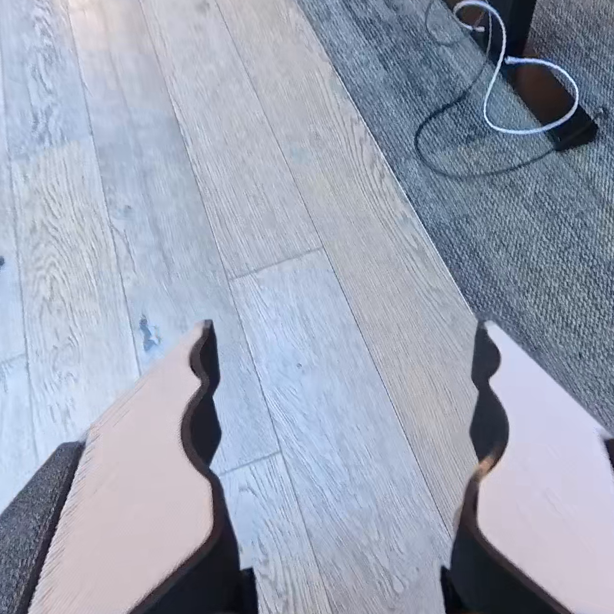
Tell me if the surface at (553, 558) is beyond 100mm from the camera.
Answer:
No.
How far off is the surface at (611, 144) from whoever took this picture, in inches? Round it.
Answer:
The surface at (611, 144) sits about 33in away.
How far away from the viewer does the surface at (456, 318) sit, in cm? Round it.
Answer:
Roughly 70cm.
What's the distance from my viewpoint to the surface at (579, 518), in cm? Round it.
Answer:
It's about 7cm away.
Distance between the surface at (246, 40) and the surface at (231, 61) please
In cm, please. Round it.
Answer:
It comes to 7cm.
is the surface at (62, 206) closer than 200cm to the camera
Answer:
Yes.
